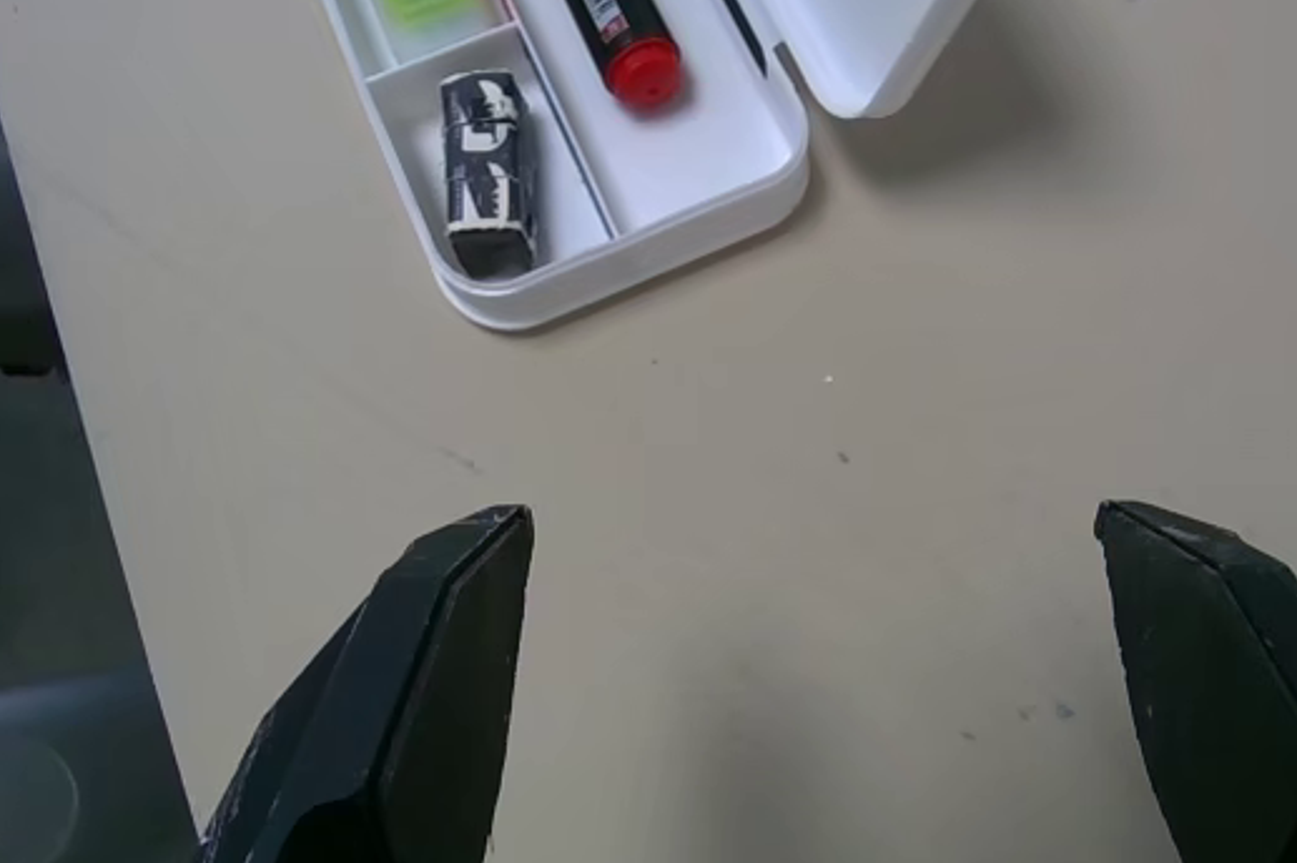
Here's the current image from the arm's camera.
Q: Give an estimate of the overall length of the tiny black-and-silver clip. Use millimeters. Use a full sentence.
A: Measured end to end, the tiny black-and-silver clip is approximately 46mm.
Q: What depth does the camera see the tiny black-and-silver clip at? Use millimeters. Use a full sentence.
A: The z-distance from the camera to the tiny black-and-silver clip is 210mm.
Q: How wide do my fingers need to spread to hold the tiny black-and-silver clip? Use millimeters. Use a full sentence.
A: The true width of the tiny black-and-silver clip is 17mm.
